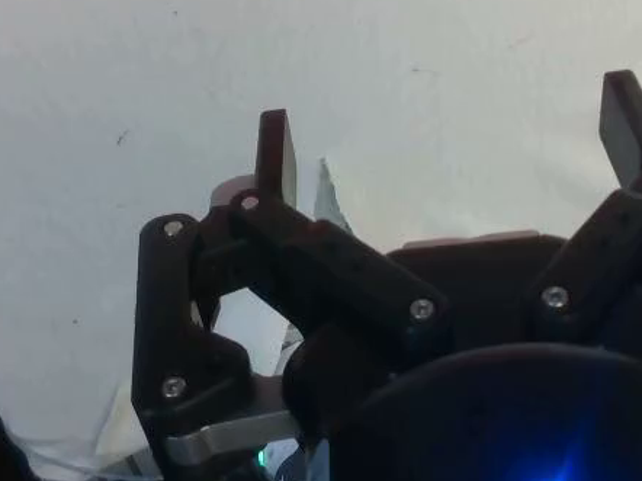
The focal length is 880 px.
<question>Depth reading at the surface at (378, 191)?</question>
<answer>Around 0.714 m.</answer>
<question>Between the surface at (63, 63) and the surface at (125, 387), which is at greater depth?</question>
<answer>The surface at (125, 387) is more distant.</answer>
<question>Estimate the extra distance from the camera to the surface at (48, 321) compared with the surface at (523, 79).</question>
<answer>0.158 m behind.</answer>
